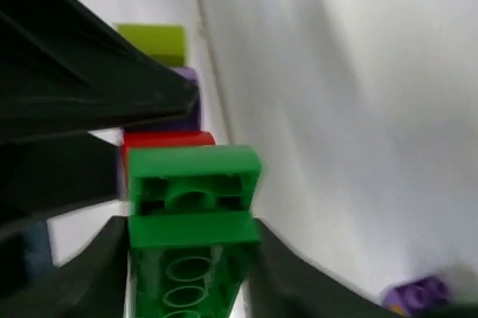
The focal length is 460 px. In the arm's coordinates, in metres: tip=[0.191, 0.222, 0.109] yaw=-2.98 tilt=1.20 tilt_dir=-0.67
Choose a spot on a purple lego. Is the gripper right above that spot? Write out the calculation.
Purple lego: at (414, 298)
Where the gripper would land: (422, 196)
Gap right in the picture ≈ 0.014 m
Gap up in the picture ≈ -0.039 m
Picture right, in the arm's axes = (cos(yaw), sin(yaw)) = (cos(-2.98), sin(-2.98)) = (-0.987, -0.161)
Picture up, in the arm's axes = (-sin(yaw), cos(yaw)) = (0.161, -0.987)
Move = gap right * picture right + gap up * picture up = 0.014 * (-0.987, -0.161) + (-0.039) * (0.161, -0.987) = (-0.020, 0.036) m
Target = tip + move = (0.191, 0.222) + (-0.020, 0.036) = (0.171, 0.258) m
Distance to move = sqrt((-0.020)^2 + 0.036^2) = 0.041 m
Lined up (within 0.02 m)? 0.041 >= 0.02, so no
